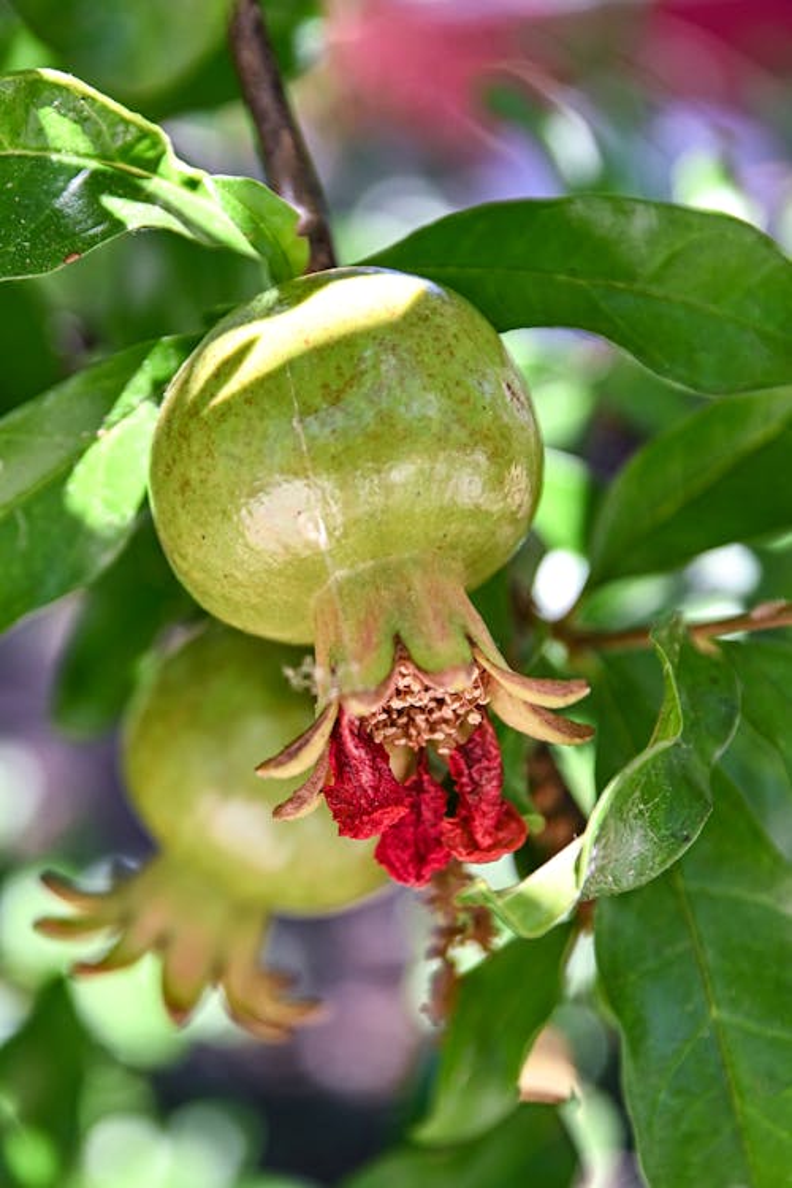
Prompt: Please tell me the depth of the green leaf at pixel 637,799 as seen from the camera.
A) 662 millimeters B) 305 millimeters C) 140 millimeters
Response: B

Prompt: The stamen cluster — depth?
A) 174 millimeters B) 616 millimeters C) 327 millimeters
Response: C

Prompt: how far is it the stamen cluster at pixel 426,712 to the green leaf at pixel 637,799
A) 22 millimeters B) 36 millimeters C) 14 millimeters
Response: B

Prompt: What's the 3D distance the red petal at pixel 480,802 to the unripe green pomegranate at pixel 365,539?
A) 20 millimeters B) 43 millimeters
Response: B

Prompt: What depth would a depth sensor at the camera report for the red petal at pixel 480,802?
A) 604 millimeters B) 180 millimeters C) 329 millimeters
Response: C

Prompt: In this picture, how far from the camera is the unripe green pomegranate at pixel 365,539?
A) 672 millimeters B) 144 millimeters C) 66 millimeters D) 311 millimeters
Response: D

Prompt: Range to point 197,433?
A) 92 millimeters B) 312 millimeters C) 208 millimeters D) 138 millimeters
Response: B

